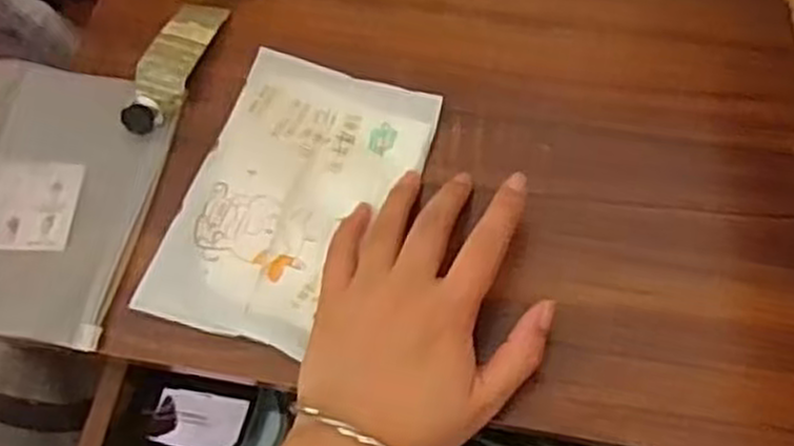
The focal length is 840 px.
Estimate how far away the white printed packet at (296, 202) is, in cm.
42.4
